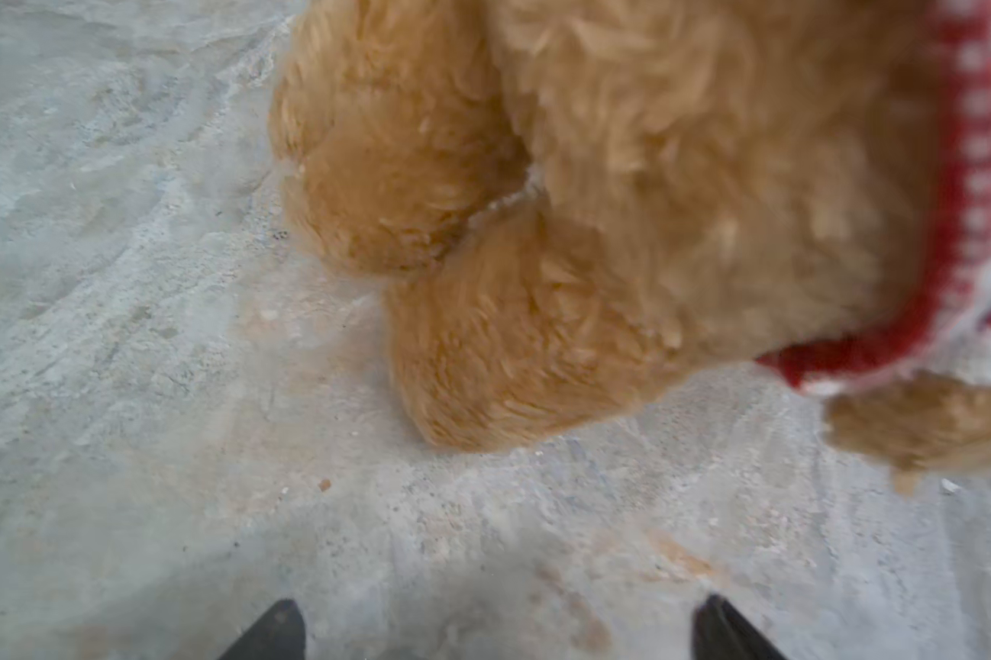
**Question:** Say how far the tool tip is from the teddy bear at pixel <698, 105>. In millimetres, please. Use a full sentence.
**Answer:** Measured from the fingertips, the teddy bear at pixel <698, 105> is 86 millimetres away.

